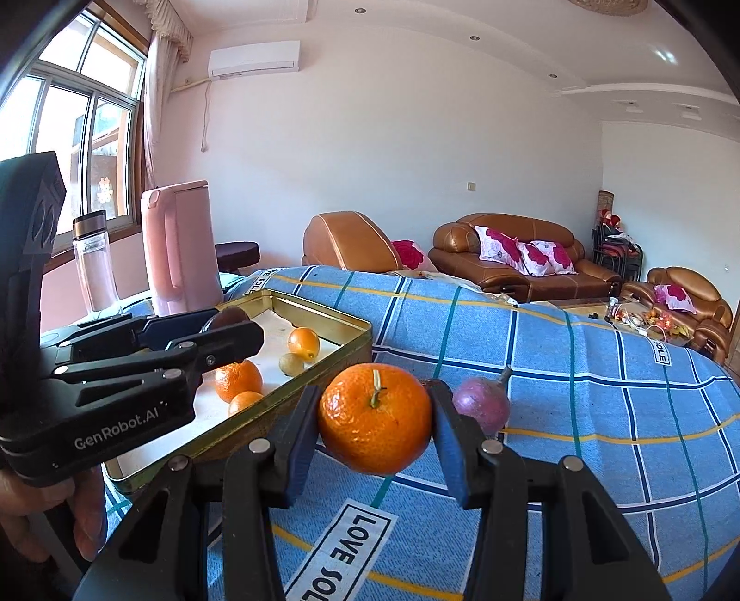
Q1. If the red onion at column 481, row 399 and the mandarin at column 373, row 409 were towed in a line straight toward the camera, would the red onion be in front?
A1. no

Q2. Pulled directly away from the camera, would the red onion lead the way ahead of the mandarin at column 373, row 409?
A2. yes

